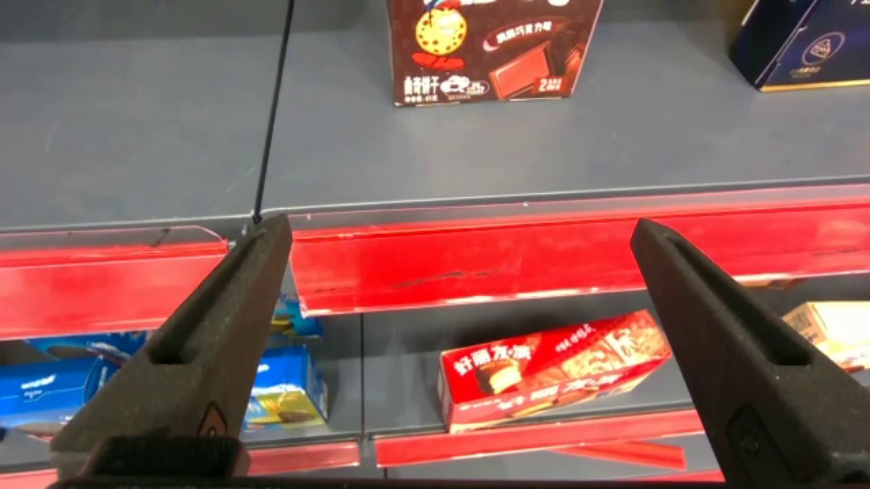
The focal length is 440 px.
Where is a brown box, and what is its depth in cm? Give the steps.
Location: (481, 49)
Opposite edges: (393, 52), (585, 52)
Apparent span = 585 - 393 = 192 px
Actual span ≈ 8.7 cm
Distance = focal length * actual span / apparent span = 440 * 8.7 / 192 = 19.9 cm
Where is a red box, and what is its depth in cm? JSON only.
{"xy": [511, 378], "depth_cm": 44.3}
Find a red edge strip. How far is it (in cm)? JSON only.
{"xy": [424, 448], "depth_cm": 50.9}
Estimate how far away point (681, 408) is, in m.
0.529
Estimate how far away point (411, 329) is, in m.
0.574
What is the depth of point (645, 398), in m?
0.532
